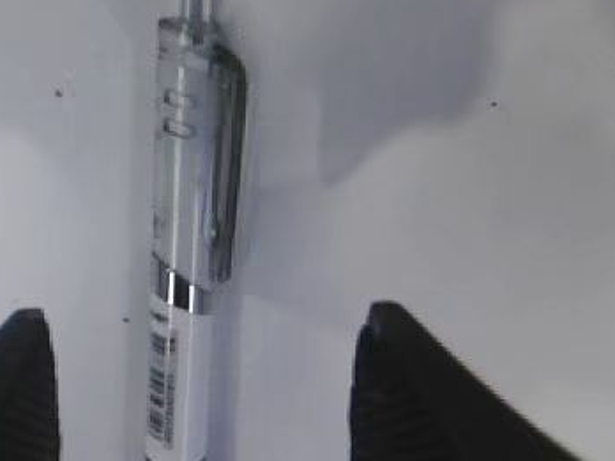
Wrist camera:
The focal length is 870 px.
<question>how far ahead of the gripper tips is the grey pen located at (200, 76) along its axis
[A] 3.9 cm
[B] 6.2 cm</question>
<answer>A</answer>
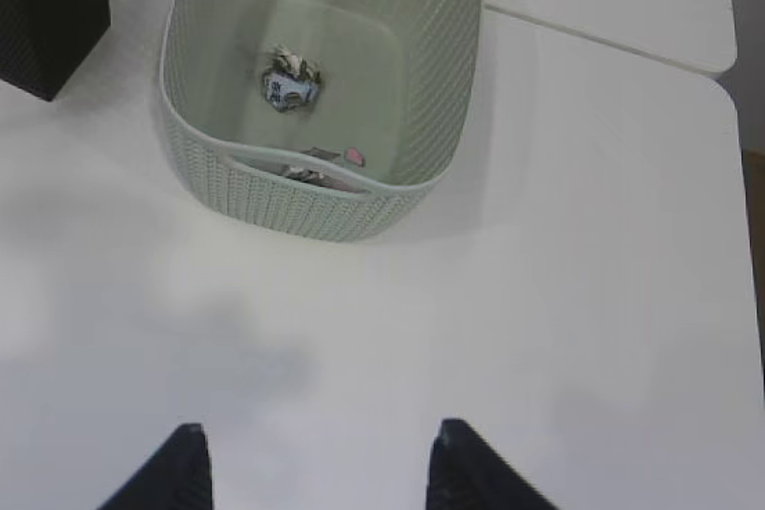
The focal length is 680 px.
<question>how far ahead of the gripper tips is the basket located at (394, 53) along its axis
[A] 38.8 cm
[B] 26.2 cm
[C] 17.7 cm
[D] 11.9 cm</question>
<answer>A</answer>
